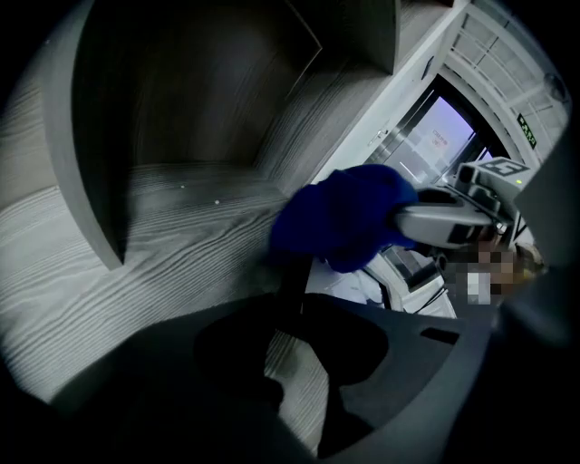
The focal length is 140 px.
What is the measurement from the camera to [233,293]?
0.321 ft

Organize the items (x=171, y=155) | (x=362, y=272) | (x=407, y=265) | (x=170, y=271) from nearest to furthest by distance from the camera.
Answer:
1. (x=170, y=271)
2. (x=171, y=155)
3. (x=362, y=272)
4. (x=407, y=265)

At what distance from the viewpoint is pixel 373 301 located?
0.178m

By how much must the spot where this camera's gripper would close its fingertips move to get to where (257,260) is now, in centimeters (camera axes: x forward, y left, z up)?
(2.1, 3.8, 2.5)

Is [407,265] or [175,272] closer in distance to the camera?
[175,272]

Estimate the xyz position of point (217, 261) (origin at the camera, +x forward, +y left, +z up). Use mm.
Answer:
(107, 60, -26)

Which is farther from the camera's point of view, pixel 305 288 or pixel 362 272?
pixel 362 272

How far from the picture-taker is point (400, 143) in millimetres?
1271

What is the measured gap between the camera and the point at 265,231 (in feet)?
0.534

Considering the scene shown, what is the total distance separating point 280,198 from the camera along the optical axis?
242 mm

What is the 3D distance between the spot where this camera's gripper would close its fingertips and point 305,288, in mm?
22

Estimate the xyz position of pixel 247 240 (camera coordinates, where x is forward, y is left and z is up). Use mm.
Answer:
(139, 43, -10)

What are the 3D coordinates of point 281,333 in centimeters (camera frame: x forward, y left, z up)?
(9.2, 0.6, -8.0)

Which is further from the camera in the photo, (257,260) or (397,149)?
(397,149)

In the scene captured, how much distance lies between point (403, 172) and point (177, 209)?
220.4 cm

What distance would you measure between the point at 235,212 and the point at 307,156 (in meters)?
0.153

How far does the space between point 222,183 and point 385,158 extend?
2.097 m

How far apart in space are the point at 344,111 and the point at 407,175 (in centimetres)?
200.0

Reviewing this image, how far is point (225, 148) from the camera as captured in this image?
20.2 centimetres

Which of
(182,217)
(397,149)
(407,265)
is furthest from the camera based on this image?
(407,265)

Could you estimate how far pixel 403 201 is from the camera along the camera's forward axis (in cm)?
9.0

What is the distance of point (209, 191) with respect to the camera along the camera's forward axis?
155 mm

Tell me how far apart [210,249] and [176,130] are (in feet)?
0.538

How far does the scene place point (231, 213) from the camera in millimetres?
152

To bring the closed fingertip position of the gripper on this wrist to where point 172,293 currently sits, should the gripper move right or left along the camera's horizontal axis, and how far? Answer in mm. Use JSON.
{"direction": "left", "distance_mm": 88}

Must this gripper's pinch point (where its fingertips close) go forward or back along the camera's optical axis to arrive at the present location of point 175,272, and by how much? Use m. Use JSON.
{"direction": "back", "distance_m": 0.028}

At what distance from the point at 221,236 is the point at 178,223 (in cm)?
4.3
